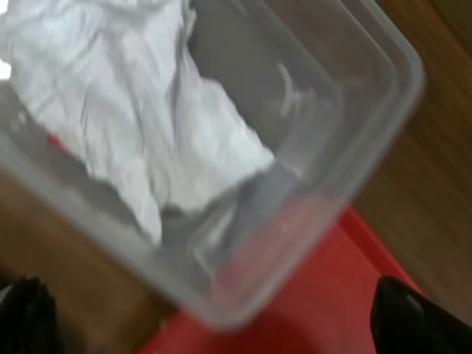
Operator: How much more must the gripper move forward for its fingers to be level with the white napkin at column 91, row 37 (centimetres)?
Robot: ~20.0 centimetres.
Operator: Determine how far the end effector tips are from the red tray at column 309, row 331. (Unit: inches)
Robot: ~11.3 inches.
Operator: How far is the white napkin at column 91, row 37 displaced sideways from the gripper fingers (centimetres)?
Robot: Left 7.5 centimetres.
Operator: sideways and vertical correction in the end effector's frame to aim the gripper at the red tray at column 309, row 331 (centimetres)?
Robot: Right 7.7 centimetres and down 21.5 centimetres.
